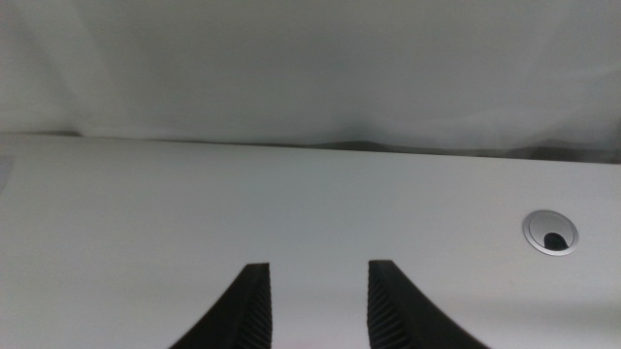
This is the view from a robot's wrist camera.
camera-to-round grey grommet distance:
47.0 centimeters
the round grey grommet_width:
5.5 centimeters
